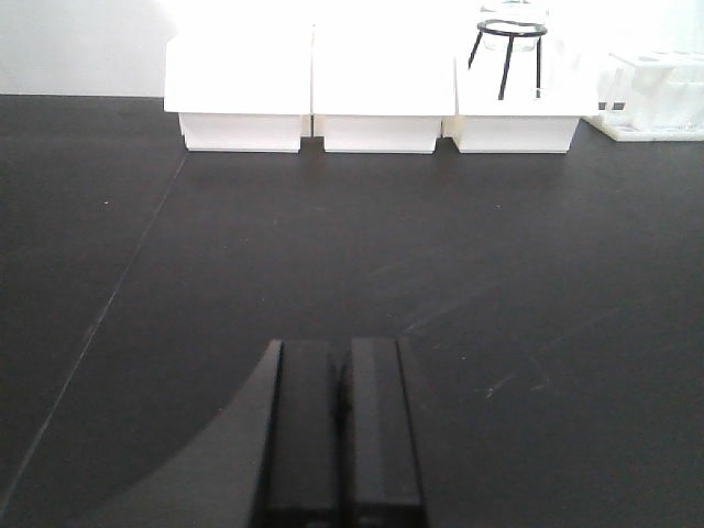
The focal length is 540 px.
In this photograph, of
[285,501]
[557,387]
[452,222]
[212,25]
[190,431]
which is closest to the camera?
[285,501]

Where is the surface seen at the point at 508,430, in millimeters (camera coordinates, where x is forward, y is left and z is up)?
(292, -91, -102)

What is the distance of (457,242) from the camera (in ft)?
1.51

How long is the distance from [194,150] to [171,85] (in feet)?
0.24

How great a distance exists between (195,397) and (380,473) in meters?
0.25

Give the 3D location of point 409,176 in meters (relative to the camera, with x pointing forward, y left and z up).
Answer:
(0.573, -0.076, 0.067)

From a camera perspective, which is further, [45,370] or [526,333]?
[526,333]

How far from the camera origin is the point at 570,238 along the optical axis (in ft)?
1.55

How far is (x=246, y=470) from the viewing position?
0.07 meters

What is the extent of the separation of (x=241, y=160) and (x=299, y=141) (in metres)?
0.07

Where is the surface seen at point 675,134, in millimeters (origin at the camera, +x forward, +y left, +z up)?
(678, -419, 130)

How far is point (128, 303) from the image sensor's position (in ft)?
1.24

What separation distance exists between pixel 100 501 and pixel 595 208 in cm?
46.9

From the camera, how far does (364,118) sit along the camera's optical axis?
0.60 meters

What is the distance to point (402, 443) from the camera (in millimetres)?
81

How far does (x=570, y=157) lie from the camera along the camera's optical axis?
2.064 ft

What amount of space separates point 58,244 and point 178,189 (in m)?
0.13

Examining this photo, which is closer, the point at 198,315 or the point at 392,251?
the point at 198,315

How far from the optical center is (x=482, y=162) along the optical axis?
0.61m

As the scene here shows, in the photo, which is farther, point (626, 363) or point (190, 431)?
point (626, 363)

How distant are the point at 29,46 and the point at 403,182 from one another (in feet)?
1.80

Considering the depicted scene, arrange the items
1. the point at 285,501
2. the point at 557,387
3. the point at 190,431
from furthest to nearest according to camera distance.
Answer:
the point at 557,387, the point at 190,431, the point at 285,501

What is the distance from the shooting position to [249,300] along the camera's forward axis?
1.258ft
